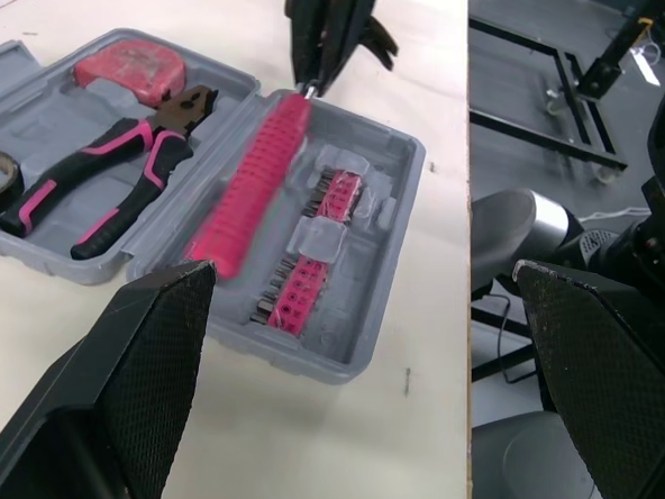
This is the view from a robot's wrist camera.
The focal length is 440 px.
**Question:** If I'm looking through this camera, how far away is the surface at 123,477?
**Answer:** I'd estimate 6.2 cm.

**Question:** Estimate how far from the lens the pink-handled pliers near 165,161 is.
**Answer:** About 25.4 cm.

**Question:** Pick the farther one: the pink bit racks near 304,274 or the red tape measure near 129,67.
**Answer:** I'd go with the red tape measure.

**Question:** Depth estimate for the surface at 58,147, please.
**Answer:** The camera is 25.0 cm from the surface at 58,147.

**Question:** How much depth separates the surface at 293,132 from the surface at 397,237?
**Answer:** It's 3.4 cm farther away.

**Question:** How far away from the viewer does the surface at 434,194 sit?
**Answer:** Around 32.6 cm.

**Question:** between the surface at 326,420 and the surface at 155,142 which is further from camera
**Answer:** The surface at 155,142, it's more distant.

